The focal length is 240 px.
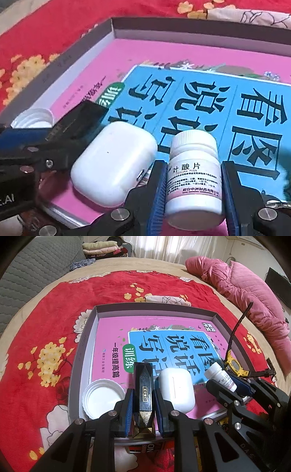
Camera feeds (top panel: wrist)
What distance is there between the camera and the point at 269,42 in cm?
21.6

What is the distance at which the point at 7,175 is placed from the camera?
89 mm

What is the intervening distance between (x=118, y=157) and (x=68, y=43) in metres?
0.235

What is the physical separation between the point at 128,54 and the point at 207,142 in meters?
0.184

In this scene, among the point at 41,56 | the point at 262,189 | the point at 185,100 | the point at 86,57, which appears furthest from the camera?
the point at 41,56

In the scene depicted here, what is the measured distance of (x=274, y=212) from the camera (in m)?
0.071

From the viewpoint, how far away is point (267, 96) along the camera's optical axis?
0.182 m

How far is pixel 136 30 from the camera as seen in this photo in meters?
0.288

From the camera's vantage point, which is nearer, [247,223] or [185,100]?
[247,223]

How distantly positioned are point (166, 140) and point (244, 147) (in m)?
0.055

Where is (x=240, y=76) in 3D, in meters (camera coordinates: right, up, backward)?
(0.085, 0.037, -0.206)

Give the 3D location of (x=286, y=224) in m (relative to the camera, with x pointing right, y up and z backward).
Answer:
(0.044, -0.036, -0.064)

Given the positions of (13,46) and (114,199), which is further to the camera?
(13,46)

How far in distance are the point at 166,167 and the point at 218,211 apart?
35mm

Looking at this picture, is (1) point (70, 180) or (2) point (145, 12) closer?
(1) point (70, 180)

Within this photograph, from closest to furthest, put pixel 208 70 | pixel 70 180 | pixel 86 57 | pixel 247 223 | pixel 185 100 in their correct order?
pixel 247 223 → pixel 70 180 → pixel 185 100 → pixel 208 70 → pixel 86 57

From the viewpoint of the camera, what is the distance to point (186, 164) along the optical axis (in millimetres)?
106

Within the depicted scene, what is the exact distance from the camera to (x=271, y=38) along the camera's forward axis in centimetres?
21.2

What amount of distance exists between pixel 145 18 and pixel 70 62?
10.1 centimetres

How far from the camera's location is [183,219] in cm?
9.7

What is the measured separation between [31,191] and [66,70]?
18.2 centimetres

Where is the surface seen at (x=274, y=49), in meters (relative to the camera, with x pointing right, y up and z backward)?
(0.130, 0.071, -0.216)

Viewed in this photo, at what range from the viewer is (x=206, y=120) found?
0.179 metres
